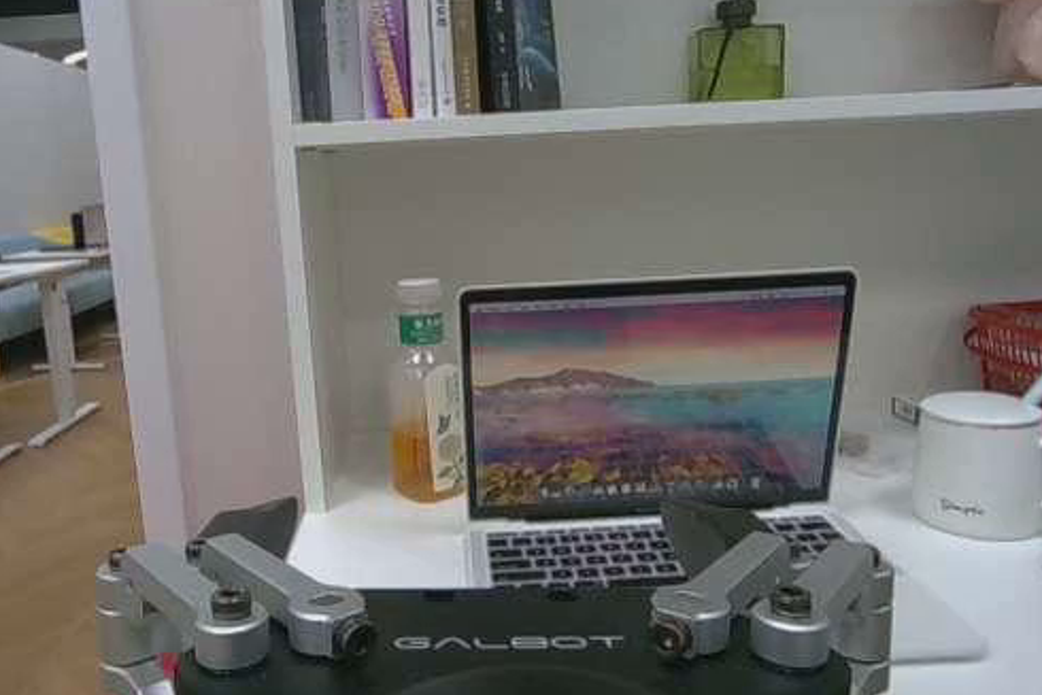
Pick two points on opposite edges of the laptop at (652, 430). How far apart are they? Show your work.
Real size ~ 29.6 cm
Opposite edges: (466, 438), (836, 424)
Size in pixels = sqrt((836 - 466)**2 + (438 - 424)**2) = 370 px
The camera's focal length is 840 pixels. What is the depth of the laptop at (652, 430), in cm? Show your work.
Distance from the camera = focal length * real size / size in pixels = 840 * 29.6 / 370 = 67.2 cm
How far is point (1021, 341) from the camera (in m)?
0.857
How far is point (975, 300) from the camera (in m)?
0.973
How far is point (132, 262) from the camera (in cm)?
96.6
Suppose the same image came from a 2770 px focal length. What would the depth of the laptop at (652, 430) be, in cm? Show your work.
Distance from the camera = focal length * real size / size in pixels = 2770 * 29.6 / 370 = 221.6 cm
